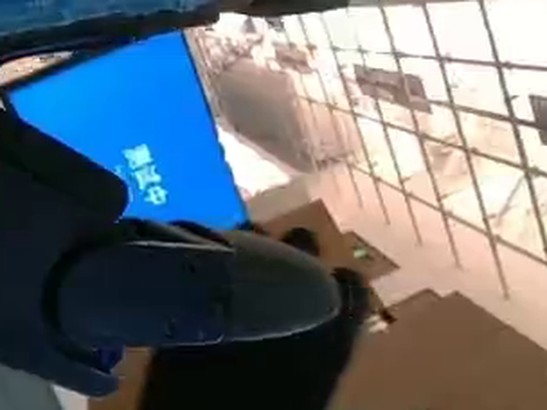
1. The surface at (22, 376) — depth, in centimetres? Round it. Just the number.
107
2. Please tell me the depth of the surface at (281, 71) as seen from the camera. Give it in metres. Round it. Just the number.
5.57
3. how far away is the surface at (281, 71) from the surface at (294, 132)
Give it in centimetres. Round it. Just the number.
50
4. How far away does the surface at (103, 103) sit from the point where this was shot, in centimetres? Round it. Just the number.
129
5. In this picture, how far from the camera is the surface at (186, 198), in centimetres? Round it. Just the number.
146
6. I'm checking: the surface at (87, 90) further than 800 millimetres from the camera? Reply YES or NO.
YES
